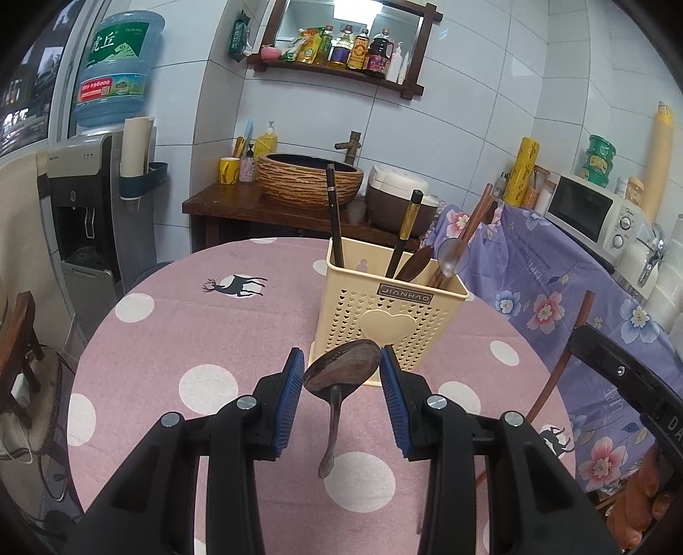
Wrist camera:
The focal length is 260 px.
Which object, the surface at (459,174) or the surface at (533,206), has more distance to the camera? the surface at (459,174)
What's the depth of the surface at (490,385) in this frame? Report lengths in cm. 34.5 cm
Which one is less deep in the scene, the surface at (401,469) or the surface at (272,254)? the surface at (401,469)
Which object lies further away from the lens, the surface at (170,357) or the surface at (213,78)? the surface at (213,78)
